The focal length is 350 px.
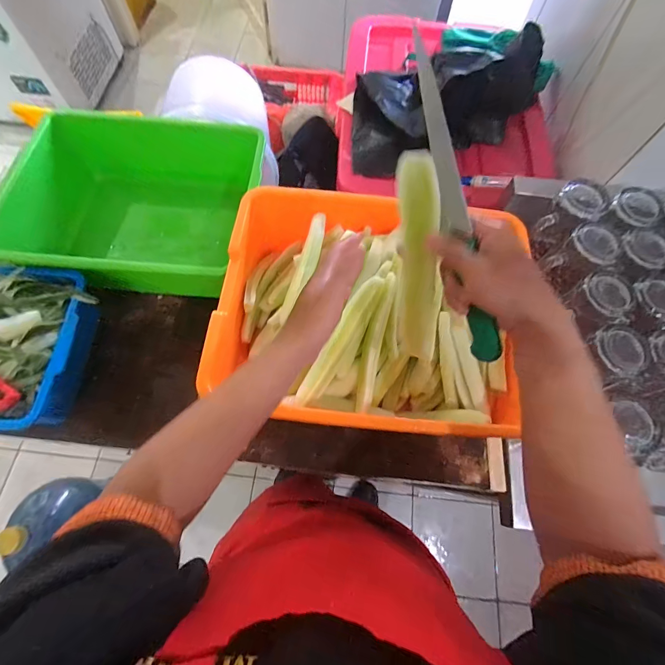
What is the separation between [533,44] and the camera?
2.381ft

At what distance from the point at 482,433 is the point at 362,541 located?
7.18 inches

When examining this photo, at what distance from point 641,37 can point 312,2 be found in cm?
205.6

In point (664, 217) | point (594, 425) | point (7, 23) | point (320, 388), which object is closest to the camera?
point (594, 425)

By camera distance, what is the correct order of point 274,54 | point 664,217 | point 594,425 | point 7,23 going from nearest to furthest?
point 594,425
point 664,217
point 7,23
point 274,54

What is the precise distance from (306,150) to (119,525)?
2.654 feet

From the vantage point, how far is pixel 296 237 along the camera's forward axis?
2.005ft

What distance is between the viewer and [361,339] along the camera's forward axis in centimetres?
50.0

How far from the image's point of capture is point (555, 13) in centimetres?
93.6

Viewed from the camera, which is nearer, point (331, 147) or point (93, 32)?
point (331, 147)

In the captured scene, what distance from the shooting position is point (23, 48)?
1.564 meters

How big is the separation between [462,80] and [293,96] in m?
0.614

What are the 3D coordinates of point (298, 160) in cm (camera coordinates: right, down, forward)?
(-8.1, -41.0, 82.4)

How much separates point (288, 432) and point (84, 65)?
7.711ft

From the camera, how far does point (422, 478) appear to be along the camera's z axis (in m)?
0.543

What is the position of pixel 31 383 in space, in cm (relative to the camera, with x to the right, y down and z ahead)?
(-42.0, 7.2, 48.3)

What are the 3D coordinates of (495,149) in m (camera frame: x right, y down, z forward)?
(0.378, -0.424, 0.801)

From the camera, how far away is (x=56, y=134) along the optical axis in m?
0.609

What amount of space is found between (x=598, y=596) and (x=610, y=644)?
0.028 metres

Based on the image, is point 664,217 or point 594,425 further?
point 664,217

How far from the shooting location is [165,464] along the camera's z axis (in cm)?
31.4

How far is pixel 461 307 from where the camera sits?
33.0 centimetres

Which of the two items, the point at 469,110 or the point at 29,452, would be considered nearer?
the point at 469,110
